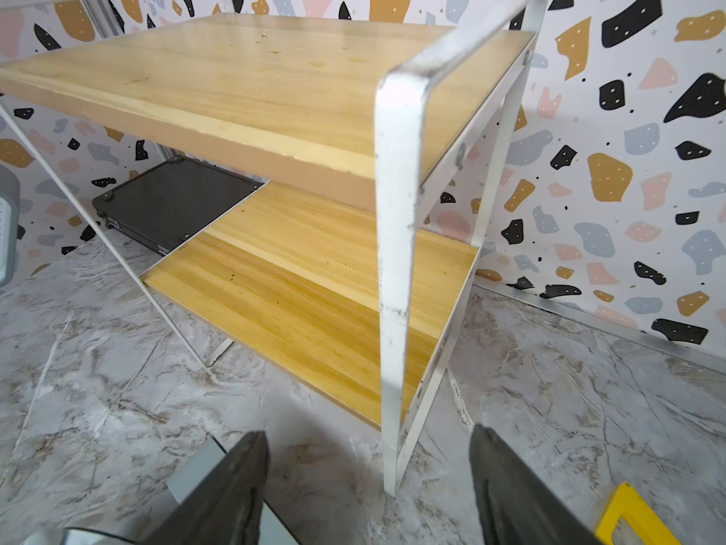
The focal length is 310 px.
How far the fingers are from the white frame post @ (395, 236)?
I estimate 6.1 centimetres.
